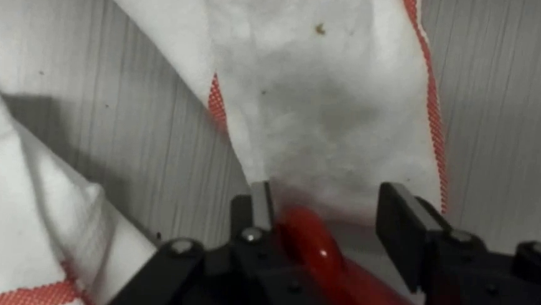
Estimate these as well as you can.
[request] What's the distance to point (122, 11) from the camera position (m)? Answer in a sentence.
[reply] The image puts point (122, 11) at a depth of 0.18 m.
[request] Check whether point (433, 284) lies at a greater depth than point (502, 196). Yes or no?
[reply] no
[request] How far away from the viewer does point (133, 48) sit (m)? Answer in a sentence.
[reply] From the look of it, point (133, 48) is 0.18 m from the camera.
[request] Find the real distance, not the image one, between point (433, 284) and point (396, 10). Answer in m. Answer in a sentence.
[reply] Point (396, 10) lies at a distance from point (433, 284) of about 0.09 m.
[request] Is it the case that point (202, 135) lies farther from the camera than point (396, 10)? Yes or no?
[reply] yes
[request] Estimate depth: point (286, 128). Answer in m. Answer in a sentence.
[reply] The estimated depth of point (286, 128) from the camera is 0.15 m.
